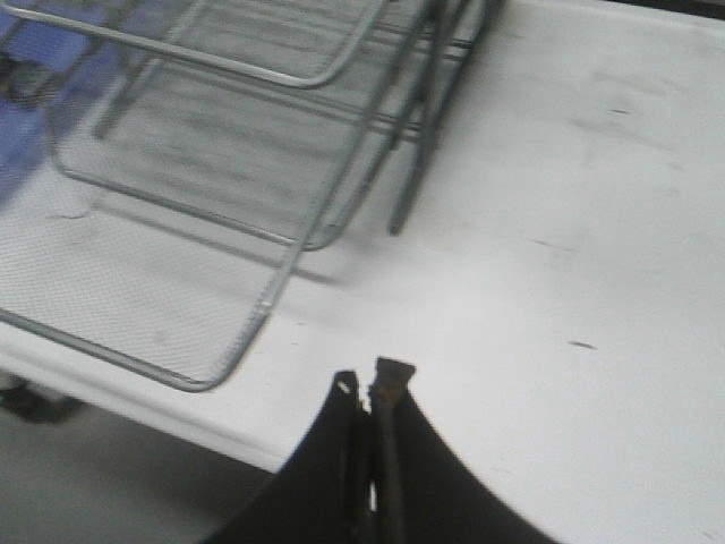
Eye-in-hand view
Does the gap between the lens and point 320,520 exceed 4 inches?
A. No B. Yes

A

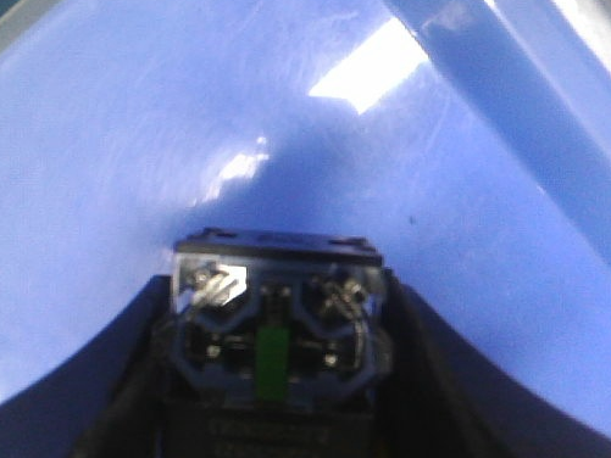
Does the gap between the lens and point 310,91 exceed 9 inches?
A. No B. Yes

A

